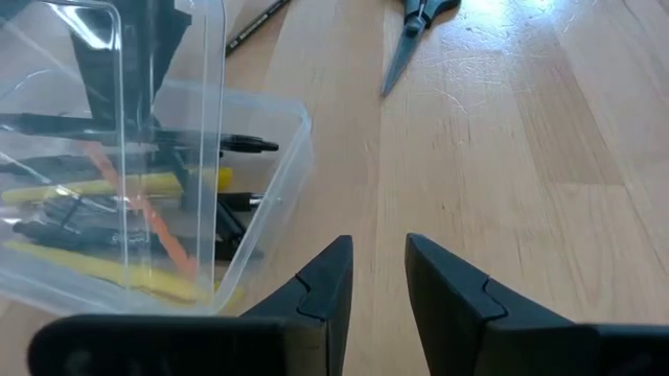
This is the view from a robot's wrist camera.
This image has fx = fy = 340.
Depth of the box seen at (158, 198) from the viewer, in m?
0.182m
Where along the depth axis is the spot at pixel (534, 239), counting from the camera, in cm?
17.6cm
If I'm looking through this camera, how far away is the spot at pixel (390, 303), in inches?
6.4in
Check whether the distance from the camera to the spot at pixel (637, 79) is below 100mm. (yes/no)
no
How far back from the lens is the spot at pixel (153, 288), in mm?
163mm
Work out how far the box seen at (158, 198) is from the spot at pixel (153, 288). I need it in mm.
48mm
